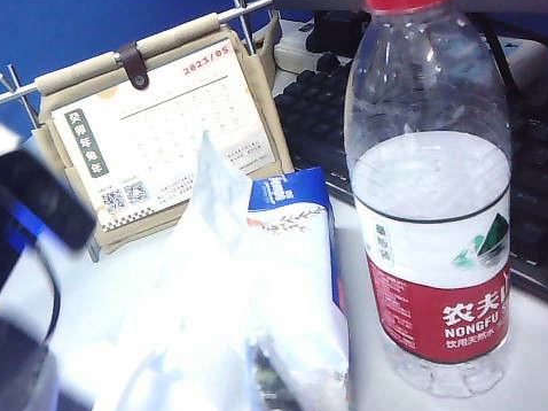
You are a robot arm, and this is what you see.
(1) What forward distance along the gripper's pointing direction separates the fingertips from the dispenser at (x=290, y=212), in centimeters?
Solution: 20.5
(2) How far sideways must you move the gripper to be aligned with the dispenser at (x=290, y=212), in centimeters?
Solution: 6.4 to the right
